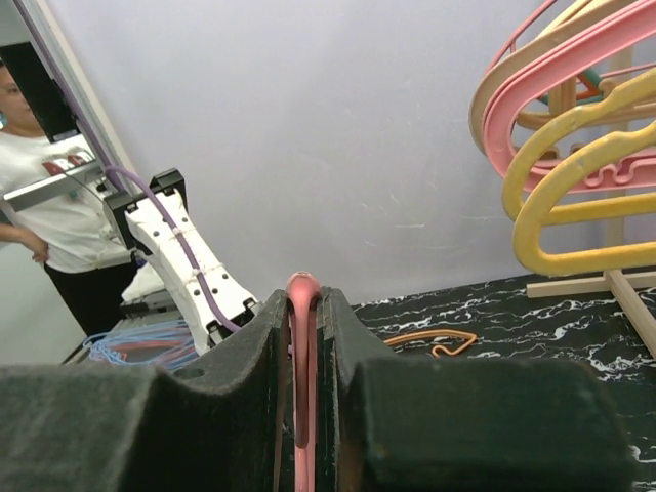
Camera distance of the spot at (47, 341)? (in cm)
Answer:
222.1 centimetres
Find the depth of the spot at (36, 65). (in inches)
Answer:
31.7 inches
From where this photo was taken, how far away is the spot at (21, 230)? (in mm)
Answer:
1384 millimetres
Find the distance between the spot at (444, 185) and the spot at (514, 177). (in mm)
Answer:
531 millimetres
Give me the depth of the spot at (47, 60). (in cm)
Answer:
74.5 centimetres
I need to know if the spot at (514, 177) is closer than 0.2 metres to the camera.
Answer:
no
